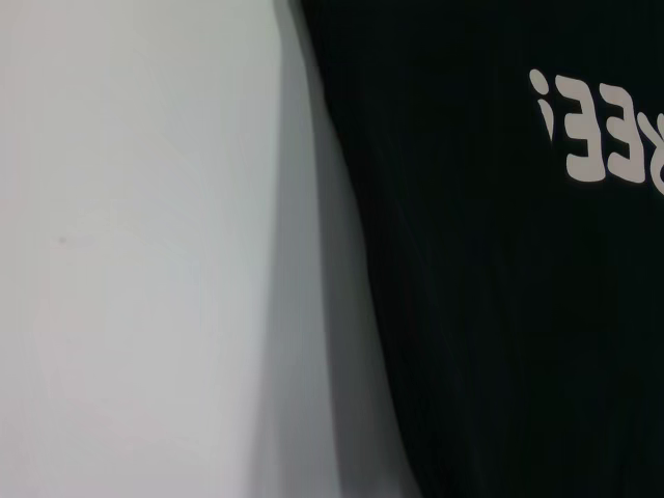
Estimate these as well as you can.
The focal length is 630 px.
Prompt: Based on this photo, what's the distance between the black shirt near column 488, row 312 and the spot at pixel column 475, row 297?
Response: 0.8 centimeters

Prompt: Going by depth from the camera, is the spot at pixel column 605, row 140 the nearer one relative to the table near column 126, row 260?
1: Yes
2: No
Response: 2

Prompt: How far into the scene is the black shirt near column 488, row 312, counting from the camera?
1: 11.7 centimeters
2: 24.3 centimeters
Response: 2

